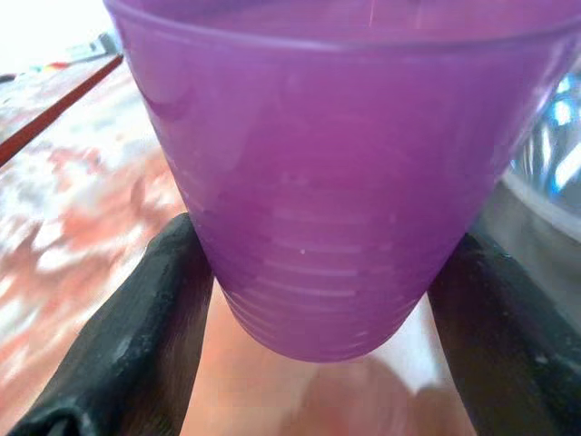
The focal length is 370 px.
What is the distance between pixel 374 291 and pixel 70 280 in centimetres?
22.0

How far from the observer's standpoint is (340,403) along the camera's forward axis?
5.03 inches

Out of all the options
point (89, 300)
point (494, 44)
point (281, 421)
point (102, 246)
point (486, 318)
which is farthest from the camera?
point (102, 246)

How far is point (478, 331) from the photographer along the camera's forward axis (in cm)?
6.7

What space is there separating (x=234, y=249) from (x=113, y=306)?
0.02m

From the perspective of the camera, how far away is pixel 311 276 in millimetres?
63

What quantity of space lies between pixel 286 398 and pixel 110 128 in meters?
0.39

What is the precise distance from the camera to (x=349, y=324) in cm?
7.6

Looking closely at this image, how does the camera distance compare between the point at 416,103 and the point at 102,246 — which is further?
the point at 102,246

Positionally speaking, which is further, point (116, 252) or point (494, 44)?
point (116, 252)

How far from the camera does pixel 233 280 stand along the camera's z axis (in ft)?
0.25

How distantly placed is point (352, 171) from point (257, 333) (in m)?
0.06

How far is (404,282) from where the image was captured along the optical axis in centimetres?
7.0

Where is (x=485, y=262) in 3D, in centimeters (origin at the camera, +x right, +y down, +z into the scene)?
(3.7, 0.9, 6.9)

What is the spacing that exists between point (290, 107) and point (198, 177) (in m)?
0.02

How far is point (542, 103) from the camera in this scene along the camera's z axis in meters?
0.06

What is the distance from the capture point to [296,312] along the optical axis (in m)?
0.07

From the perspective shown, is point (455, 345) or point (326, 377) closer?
point (455, 345)

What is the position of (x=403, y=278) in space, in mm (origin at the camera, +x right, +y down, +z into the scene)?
(21, 12, 68)

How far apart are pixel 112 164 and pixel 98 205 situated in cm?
6.9

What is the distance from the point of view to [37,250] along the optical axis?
0.26 meters

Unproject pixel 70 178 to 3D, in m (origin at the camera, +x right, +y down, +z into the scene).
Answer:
(-0.207, -0.034, 0.343)

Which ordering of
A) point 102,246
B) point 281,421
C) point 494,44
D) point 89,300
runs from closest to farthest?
point 494,44
point 281,421
point 89,300
point 102,246
